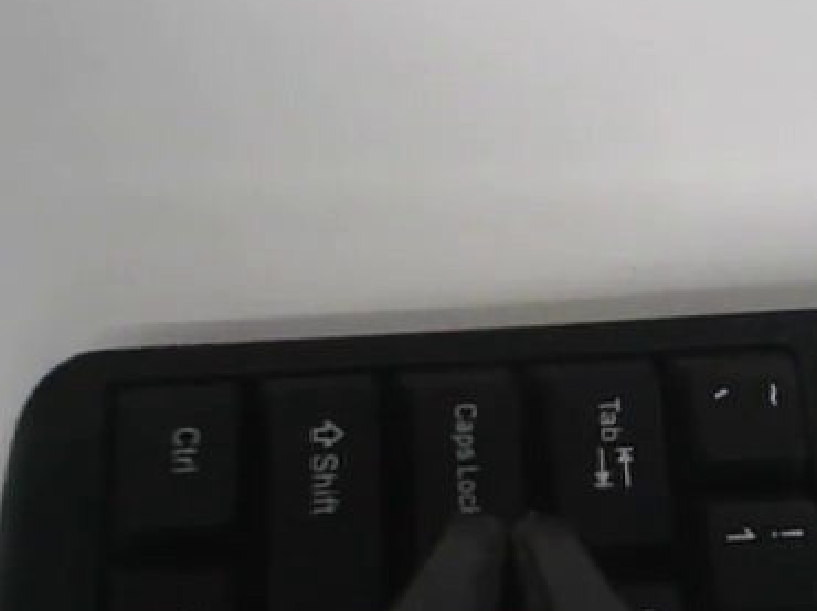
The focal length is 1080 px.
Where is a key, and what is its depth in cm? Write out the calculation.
Pixel: (325, 435)
Opposite edges: (269, 534), (382, 533)
Span in pixels = sqrt((382 - 269)^2 + (534 - 533)^2) = 113 px
Actual span ≈ 1.4 cm
Depth = focal length * actual span / span in pixels = 1080 * 1.4 / 113 = 13.4 cm
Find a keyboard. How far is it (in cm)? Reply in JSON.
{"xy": [807, 495], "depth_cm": 14.3}
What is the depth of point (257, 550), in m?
0.141
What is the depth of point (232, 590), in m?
0.139
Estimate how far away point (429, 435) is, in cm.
14.4
